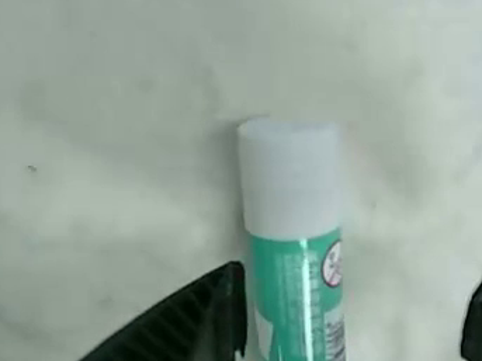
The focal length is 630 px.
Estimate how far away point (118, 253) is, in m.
0.15
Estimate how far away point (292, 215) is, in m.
0.13
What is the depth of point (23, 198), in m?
0.15
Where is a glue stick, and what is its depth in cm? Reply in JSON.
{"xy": [287, 159], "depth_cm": 12.6}
